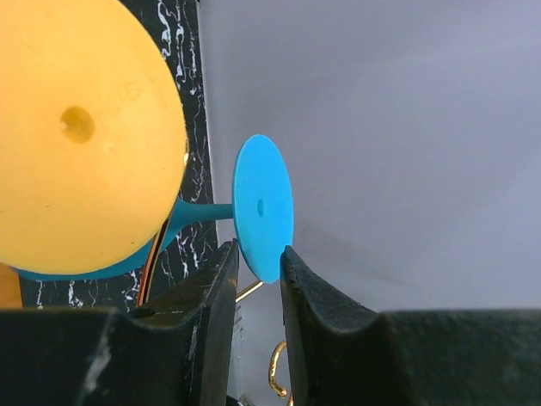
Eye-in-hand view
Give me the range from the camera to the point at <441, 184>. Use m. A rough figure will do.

0.57

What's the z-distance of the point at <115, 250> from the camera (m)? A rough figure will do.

0.09

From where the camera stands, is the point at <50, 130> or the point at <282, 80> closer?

point at <50, 130>

